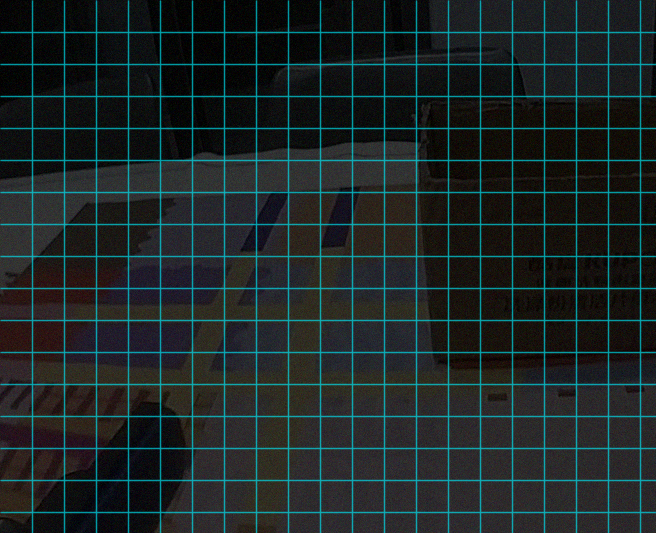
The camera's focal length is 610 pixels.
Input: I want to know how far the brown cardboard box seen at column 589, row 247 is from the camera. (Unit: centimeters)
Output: 36.6
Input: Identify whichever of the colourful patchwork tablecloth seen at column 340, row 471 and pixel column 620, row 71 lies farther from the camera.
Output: pixel column 620, row 71
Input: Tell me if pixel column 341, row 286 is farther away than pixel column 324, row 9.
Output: no
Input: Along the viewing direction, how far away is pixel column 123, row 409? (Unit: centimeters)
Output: 45.8
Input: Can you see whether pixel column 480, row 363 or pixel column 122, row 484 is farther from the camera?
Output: pixel column 480, row 363
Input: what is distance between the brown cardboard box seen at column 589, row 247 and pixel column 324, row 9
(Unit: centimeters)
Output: 154.8
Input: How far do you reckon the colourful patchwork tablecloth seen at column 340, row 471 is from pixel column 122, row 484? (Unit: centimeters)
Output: 30.7
